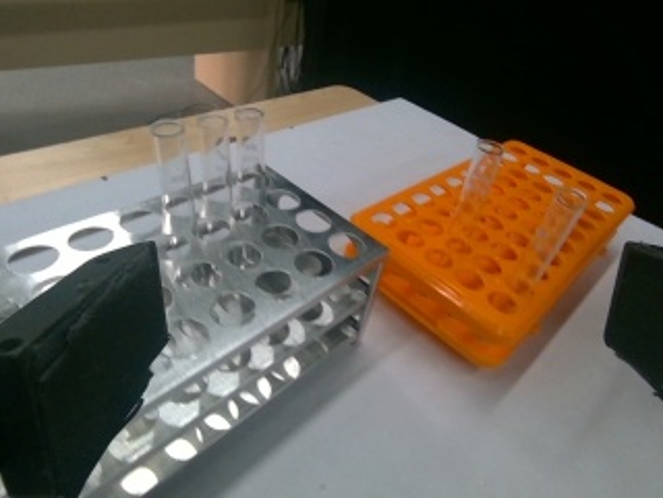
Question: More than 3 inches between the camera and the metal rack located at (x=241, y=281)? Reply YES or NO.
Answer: YES.

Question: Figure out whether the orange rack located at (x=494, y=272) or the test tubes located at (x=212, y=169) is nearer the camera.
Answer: The test tubes.

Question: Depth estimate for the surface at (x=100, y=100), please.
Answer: 76.9 inches.

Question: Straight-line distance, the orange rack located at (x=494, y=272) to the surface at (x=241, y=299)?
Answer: 6.6 inches.

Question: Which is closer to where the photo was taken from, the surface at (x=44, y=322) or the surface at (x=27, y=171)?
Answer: The surface at (x=44, y=322).

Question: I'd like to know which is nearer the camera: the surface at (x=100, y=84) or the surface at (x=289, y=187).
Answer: The surface at (x=289, y=187).

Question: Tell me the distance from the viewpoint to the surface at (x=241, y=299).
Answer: 7.4 inches.

